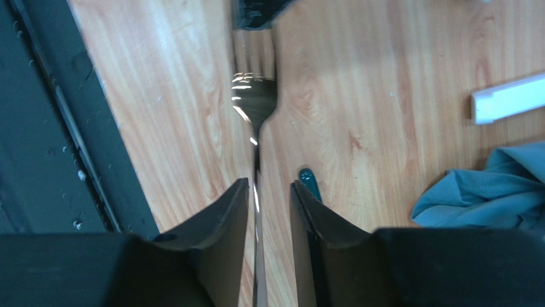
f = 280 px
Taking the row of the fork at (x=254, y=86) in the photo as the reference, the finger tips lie below it.
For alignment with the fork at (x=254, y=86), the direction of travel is left.
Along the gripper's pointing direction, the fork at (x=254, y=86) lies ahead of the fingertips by 0.12 meters.
